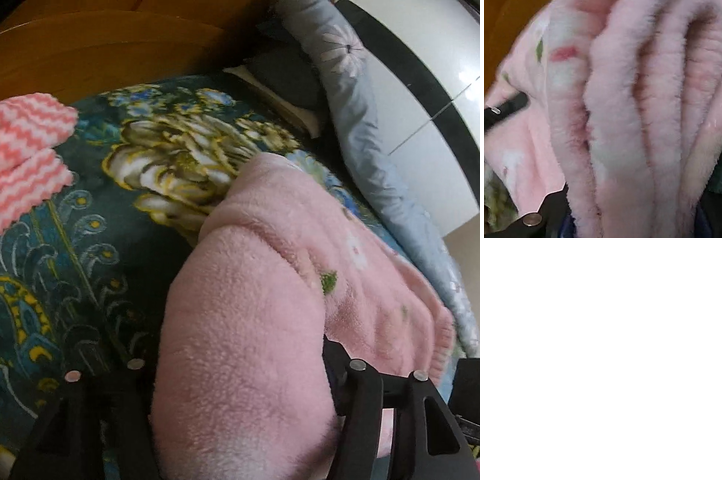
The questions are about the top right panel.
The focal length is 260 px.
The distance between the camera and the point at (x=650, y=67) comes out to 3 inches.
The range from the camera to the point at (x=685, y=206) is 3 inches.
The camera sees the point at (x=625, y=58) at a depth of 3 inches.
For the point at (x=638, y=148) versus the point at (x=511, y=34), the deeper object is the point at (x=511, y=34).
The point at (x=556, y=216) appears at a camera distance of 3 inches.
The estimated depth of the point at (x=623, y=94) from the camera is 3 inches.
